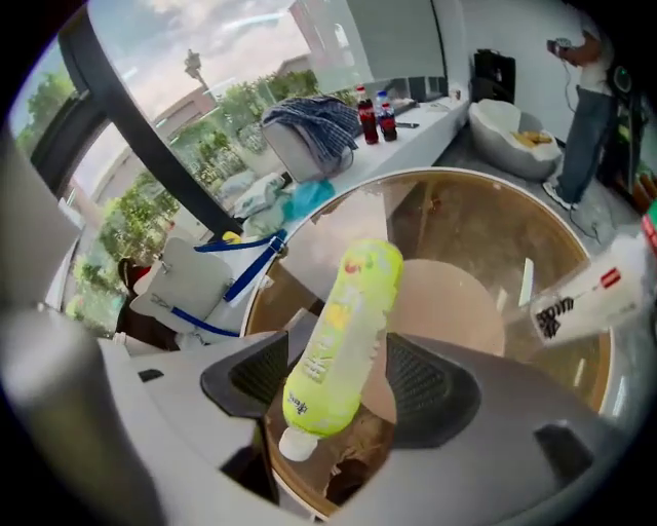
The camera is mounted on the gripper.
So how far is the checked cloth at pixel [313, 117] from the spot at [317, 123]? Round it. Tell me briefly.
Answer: approx 0.02 m
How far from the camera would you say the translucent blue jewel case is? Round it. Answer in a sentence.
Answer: I can't see the translucent blue jewel case here.
